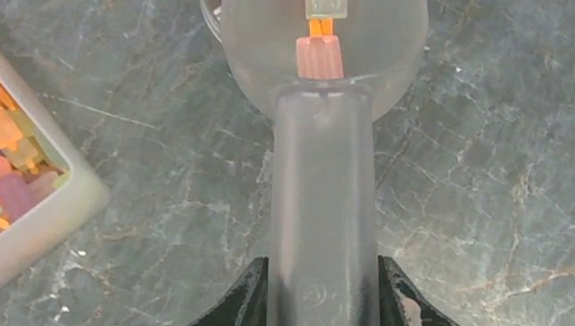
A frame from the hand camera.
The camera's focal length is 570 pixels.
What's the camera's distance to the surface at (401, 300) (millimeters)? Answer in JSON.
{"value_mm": 107}
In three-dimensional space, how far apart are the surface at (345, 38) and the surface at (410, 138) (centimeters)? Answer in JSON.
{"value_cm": 19.4}
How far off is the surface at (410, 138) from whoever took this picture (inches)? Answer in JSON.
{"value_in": 13.1}
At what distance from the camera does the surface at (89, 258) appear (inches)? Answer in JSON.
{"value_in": 12.6}
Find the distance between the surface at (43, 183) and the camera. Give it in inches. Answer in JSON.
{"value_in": 12.0}
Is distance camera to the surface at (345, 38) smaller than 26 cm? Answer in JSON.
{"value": true}
